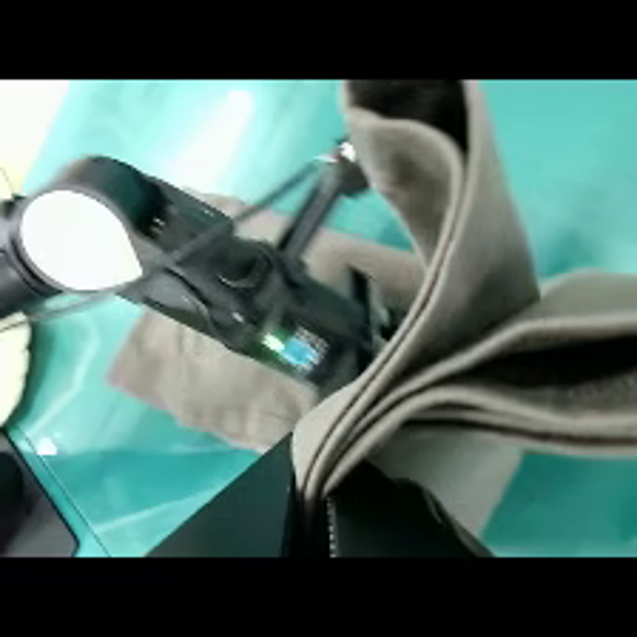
What distance separates the spot at column 103, row 521 from the spot at column 561, row 268, in centimeters? Around 46.9 centimeters, point to point.
Based on this photo, what's the distance between the spot at column 220, row 473 and the spot at column 152, row 405, in centimeters? Roughly 10.4 centimeters.
How much more distant from the viewpoint is the spot at column 100, row 530 than the spot at column 550, row 476, in centimeters? About 22.0 centimeters.
How far is the spot at column 103, row 521 from where the picture was taken, in centimeters? Maybe 63.9 centimeters.
